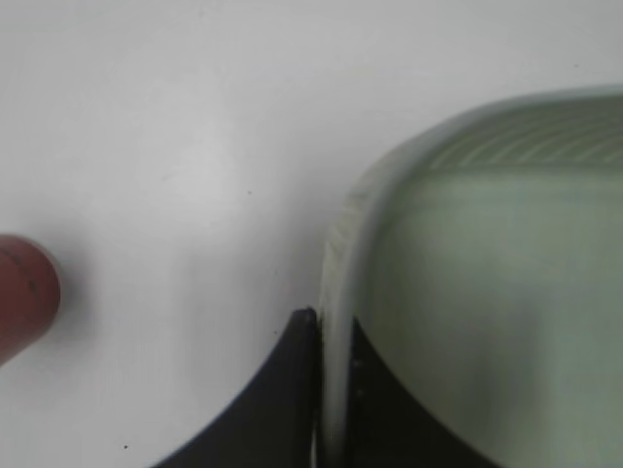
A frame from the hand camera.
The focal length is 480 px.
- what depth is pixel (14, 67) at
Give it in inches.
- Looks like 9.5 in.
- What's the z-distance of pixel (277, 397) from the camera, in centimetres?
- 8.0 cm.
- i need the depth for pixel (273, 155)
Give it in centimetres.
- Maybe 25.1 cm.
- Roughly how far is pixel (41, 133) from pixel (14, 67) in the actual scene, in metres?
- Close to 0.035 m.
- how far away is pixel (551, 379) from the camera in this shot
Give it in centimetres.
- Depth: 20.0 cm.
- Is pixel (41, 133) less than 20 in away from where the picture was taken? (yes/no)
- Yes.
